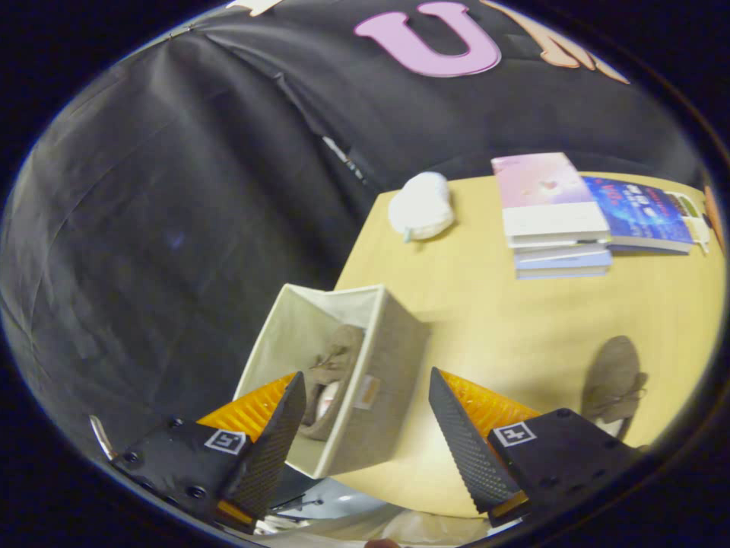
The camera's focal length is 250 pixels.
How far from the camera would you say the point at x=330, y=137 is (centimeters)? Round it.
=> 65 centimeters
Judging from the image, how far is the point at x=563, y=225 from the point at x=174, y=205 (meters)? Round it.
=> 0.70 meters
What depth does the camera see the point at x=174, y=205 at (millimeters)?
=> 402 millimeters
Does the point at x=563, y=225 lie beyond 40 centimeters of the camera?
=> no
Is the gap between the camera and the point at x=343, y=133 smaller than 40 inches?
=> yes
